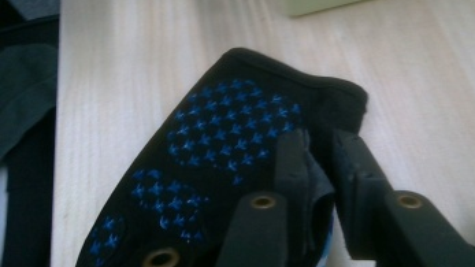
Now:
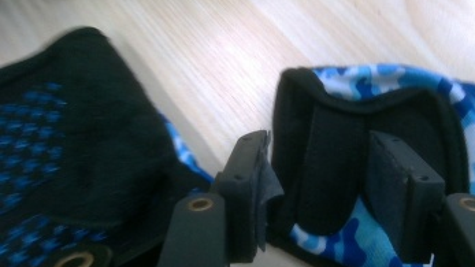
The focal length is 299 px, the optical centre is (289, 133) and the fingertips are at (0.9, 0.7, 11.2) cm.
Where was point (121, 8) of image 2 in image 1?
[338, 48]
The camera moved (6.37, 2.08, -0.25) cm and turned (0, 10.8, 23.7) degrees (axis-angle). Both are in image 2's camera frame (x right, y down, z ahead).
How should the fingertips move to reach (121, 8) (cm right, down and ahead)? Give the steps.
Match in image 1: (338, 48)
Lens distortion: small
Corrected for the turn = (338, 48) rotated by (0, -10.8, -23.7) degrees = (245, 47)
Parallax in x = 245 − 121 = 124 px
Pixels from centre = 245 − 289 = -44 px
Depth = (focal length × move right − pixels from centre × move ahead) / parallax = (299 × 6.37 − (-44) × (-0.25)) / 124 = (1904.63 − 11) / 124 = 1893.63 / 124 = 15.3 cm
Right of the camera ≈ -8.8 cm
Down from the camera ≈ -6.4 cm
From the fingertips = (right, down, depth) − fingertips = (-8.8, -6.4, 15.3) − (0.9, 0.7, 11.2) = (-9.7, -7.1, 4.1) cm
Between the fingers? no
